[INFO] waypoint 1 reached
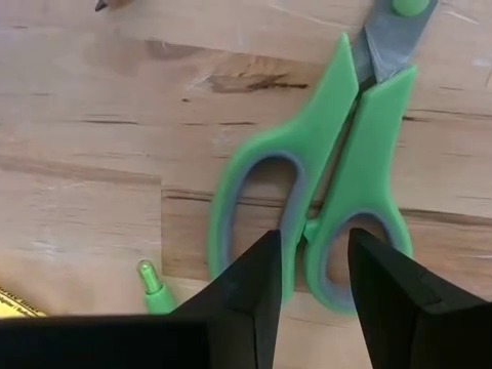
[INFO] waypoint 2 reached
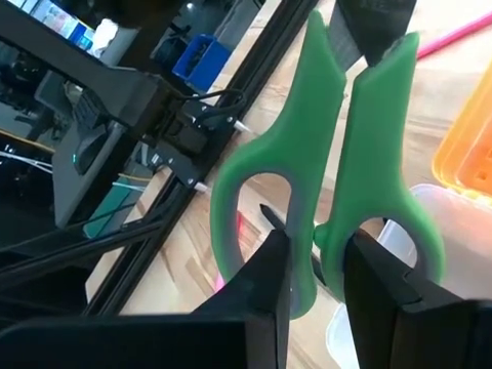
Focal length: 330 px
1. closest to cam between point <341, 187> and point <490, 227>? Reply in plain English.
The closer one is point <341, 187>.
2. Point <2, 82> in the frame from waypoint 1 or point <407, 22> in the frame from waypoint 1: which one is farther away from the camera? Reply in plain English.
My answer is point <2, 82> in the frame from waypoint 1.
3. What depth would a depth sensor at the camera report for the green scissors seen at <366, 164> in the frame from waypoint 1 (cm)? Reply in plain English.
It's roughly 10.1 centimeters from the lens.
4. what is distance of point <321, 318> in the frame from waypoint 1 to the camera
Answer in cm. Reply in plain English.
Somewhere near 13.9 centimeters.
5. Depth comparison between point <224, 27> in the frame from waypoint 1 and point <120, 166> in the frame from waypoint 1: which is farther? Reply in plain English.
Point <120, 166> in the frame from waypoint 1 is more distant.
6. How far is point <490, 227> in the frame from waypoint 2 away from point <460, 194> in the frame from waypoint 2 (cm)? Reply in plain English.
Best guess: 3.0 centimeters.
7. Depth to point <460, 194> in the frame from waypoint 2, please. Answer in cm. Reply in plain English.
It's roughly 19.0 centimeters from the lens.
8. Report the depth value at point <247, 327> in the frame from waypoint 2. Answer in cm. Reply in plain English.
Approximately 3.6 centimeters.
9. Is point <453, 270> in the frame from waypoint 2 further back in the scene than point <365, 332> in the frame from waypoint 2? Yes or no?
yes
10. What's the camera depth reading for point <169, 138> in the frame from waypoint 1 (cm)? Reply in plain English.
Point <169, 138> in the frame from waypoint 1 sits about 11.5 centimeters away.
